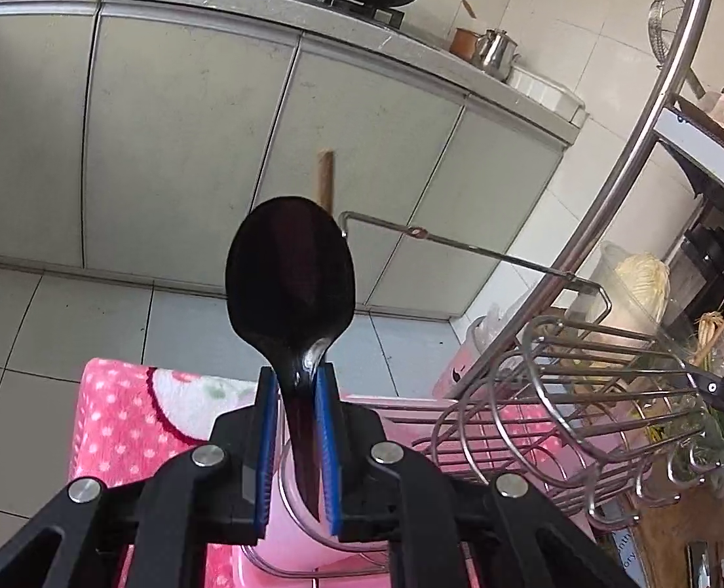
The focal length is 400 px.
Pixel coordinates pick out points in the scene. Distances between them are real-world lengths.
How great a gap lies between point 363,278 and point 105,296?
704 mm

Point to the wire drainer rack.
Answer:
(564, 410)

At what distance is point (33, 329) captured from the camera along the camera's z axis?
72.0cm

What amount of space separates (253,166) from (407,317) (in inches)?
29.29

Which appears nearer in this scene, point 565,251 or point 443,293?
point 565,251

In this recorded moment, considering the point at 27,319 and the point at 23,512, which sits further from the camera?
the point at 27,319

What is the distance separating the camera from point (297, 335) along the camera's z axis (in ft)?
0.397

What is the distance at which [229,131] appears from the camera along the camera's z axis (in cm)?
73.8

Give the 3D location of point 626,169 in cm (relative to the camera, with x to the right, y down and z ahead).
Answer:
(37.9, -16.5, 46.0)

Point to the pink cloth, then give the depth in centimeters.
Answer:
(145, 423), 26.6 centimeters

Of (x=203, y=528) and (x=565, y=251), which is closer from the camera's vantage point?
(x=203, y=528)

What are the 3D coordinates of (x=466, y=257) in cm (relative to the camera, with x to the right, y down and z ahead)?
(31.4, -10.7, 117.5)

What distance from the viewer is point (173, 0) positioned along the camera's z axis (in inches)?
20.30

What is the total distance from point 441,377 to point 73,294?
103.9cm

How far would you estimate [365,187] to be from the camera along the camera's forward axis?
0.922 metres

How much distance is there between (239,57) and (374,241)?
570 mm

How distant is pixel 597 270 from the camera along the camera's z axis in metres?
0.523

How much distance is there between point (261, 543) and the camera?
0.609 feet

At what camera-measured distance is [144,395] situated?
0.280 m
